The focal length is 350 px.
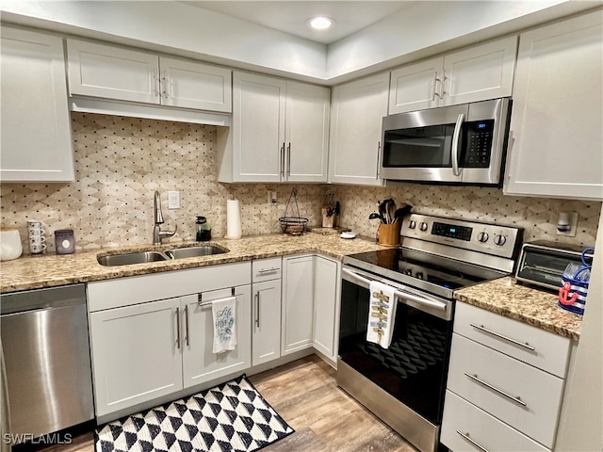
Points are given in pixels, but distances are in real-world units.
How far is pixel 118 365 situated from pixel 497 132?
2370 mm

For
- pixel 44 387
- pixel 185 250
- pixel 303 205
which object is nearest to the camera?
pixel 44 387

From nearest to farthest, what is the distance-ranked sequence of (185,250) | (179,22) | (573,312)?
1. (573,312)
2. (179,22)
3. (185,250)

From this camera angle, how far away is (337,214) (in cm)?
324

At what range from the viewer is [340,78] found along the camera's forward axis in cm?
262

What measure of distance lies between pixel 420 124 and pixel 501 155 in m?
0.52

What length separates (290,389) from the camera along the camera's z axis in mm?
2354

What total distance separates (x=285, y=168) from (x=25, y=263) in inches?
68.4

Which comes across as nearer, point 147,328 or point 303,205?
point 147,328

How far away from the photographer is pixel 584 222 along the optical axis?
5.80 ft

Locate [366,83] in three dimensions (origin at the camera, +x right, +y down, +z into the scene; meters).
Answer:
(0.48, -1.04, 2.52)

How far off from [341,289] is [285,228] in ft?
2.75

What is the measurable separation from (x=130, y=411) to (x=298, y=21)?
2.61 metres

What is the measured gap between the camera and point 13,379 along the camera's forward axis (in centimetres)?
164

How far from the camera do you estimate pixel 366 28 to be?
2.31 metres

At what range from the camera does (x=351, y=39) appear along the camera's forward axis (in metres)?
2.43

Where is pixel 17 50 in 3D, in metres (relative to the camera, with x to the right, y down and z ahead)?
(-1.44, -0.89, 1.75)

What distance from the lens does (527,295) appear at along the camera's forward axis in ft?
5.30

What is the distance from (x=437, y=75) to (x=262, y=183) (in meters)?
1.46

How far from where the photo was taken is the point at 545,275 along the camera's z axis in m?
1.67

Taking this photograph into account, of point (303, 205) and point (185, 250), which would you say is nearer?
point (185, 250)

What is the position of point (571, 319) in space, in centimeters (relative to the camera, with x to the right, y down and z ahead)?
(106, 37, 137)
